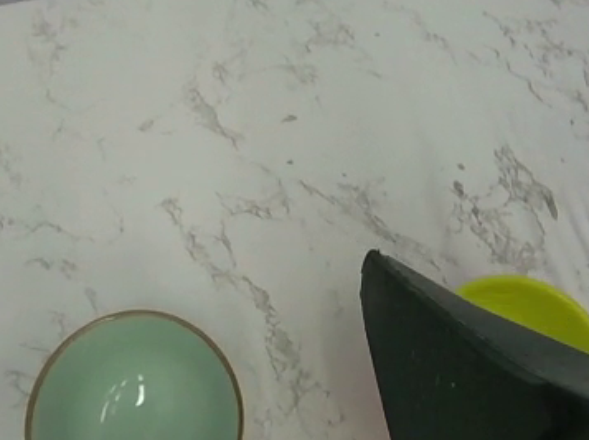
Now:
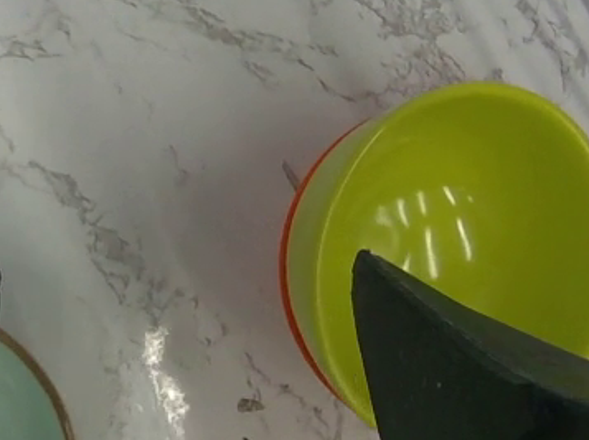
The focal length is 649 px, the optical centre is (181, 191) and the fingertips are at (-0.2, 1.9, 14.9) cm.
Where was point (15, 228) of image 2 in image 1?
[222, 313]
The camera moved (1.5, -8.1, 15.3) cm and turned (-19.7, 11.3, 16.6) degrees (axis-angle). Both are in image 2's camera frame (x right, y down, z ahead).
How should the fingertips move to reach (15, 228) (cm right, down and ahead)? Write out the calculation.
In image 1: (222, 313)
Lens distortion: small
Without the rotation = (222, 313) rotated by (19.7, -11.3, -16.6) degrees = (95, 92)
Disparity in y = 92 - 228 = -136 px
Pixels from centre = 92 - 191 = -99 px
Depth = (focal length * move down - pixels from centre * move ahead) / disparity = (649 * (-8.1) - (-99) * 15.3) / (-136) = (-5256.9 - (-1514.7)) / (-136) = -3742.2 / (-136) = 27.5 cm
Right of the camera = (x - centre x) * depth / focal length = (15 - 181) * 27.5 / 649 = -7.0 cm
Down from the camera = (y - centre y) * depth / focal length = (228 - 191) * 27.5 / 649 = 1.6 cm
Offset = (right, down, depth) - fingertips = (-7.0, 1.6, 27.5) - (-0.2, 1.9, 14.9) = (-6.8, -0.3, 12.6) cm
If I closed now, would that point be between the fingertips? no
